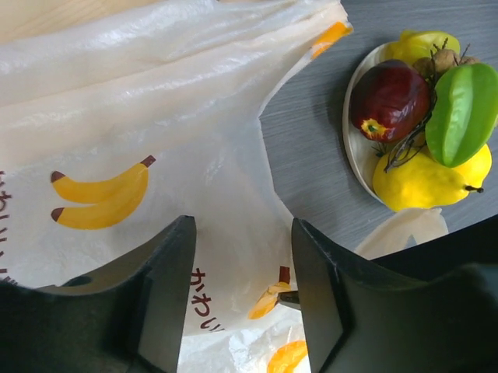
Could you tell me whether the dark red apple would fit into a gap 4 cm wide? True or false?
False
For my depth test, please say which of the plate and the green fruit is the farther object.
The plate
